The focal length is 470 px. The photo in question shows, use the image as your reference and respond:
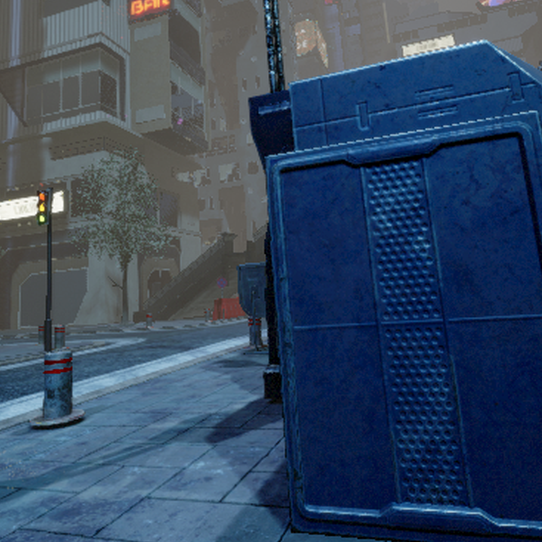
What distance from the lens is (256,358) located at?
790cm

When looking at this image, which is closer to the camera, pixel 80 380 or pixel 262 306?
pixel 80 380

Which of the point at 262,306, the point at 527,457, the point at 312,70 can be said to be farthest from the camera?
the point at 312,70

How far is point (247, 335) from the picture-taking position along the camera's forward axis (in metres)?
12.3

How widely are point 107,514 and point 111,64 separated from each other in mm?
32682

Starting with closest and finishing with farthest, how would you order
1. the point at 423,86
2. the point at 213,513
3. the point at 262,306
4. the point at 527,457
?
the point at 527,457, the point at 423,86, the point at 213,513, the point at 262,306

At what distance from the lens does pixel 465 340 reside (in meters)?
1.95

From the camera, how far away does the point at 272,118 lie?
4682mm

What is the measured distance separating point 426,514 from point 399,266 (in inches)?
37.7

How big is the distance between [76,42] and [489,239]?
33.2 meters

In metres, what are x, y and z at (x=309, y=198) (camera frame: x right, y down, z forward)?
(0.18, -0.35, 2.16)

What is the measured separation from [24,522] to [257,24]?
170 ft

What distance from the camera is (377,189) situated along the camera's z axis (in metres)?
2.06

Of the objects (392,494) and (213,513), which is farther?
(213,513)

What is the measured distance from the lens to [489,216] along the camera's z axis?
1.91 m

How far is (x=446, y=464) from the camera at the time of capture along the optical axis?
1.97m

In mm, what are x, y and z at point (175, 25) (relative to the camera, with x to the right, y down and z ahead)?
(-6914, -17648, 31703)

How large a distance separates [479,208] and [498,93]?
501mm

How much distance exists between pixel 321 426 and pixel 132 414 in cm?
295

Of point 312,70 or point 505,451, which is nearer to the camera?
point 505,451

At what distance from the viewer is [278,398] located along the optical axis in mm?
4514

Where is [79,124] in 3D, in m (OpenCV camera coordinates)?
(-11.71, -9.00, 27.75)

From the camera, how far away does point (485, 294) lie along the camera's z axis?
1.92 metres
